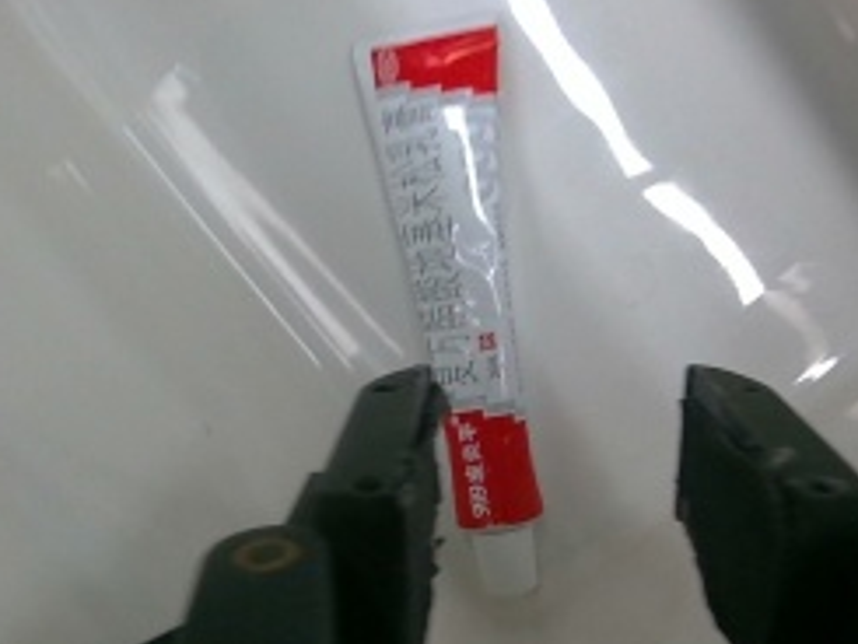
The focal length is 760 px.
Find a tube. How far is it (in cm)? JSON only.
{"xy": [460, 320], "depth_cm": 18.2}
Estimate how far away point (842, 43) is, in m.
0.176
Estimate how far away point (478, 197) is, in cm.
17.9
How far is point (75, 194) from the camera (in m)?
0.186
